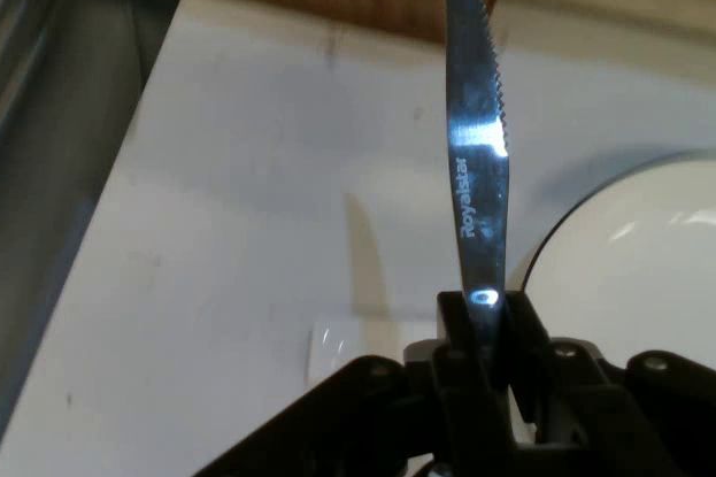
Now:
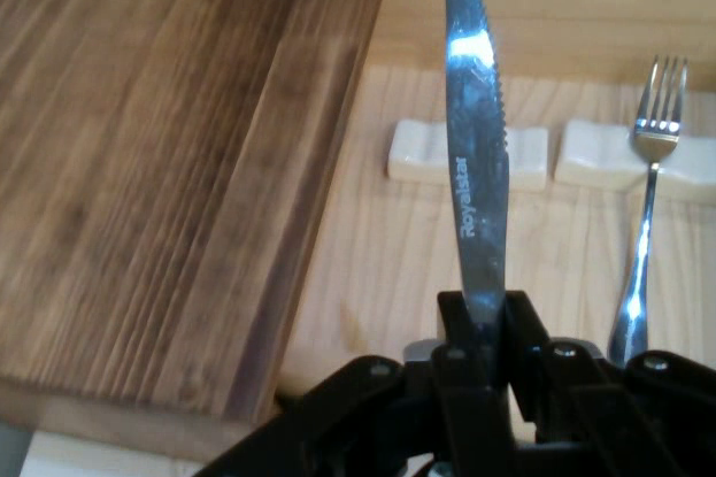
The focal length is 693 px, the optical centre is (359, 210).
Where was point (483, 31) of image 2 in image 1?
moved
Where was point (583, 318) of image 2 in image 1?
out of view
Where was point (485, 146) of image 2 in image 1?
moved
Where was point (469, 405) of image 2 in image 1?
on the gripper
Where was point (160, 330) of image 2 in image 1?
out of view
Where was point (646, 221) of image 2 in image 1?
out of view
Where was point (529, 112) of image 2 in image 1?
out of view
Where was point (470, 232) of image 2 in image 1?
moved
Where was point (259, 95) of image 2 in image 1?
out of view
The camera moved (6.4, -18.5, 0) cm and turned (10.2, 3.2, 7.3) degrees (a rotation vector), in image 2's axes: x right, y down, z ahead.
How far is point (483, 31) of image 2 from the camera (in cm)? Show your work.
In image 1: it moved, so can't triangulate
Depth by eye ≈ 17.3 cm
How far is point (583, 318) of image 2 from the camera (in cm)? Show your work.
In image 1: out of view, so can't triangulate
Depth by eye ≈ 42.0 cm
